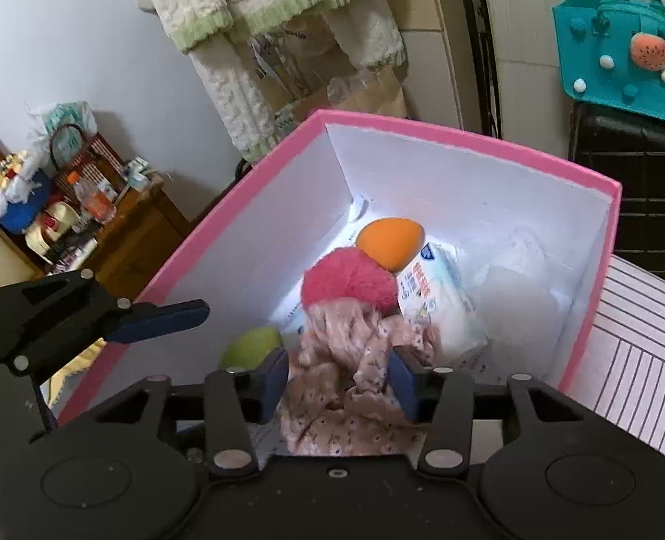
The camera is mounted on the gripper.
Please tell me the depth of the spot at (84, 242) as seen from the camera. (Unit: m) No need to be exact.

Approximately 0.78 m.

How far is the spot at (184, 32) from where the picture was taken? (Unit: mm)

Approximately 510 mm.

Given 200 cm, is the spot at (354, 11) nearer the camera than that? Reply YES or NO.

YES.

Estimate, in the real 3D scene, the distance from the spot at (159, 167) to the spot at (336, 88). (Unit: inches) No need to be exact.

Approximately 28 in.

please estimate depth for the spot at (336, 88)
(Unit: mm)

Approximately 908 mm.

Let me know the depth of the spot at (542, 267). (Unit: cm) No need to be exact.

Approximately 19 cm.

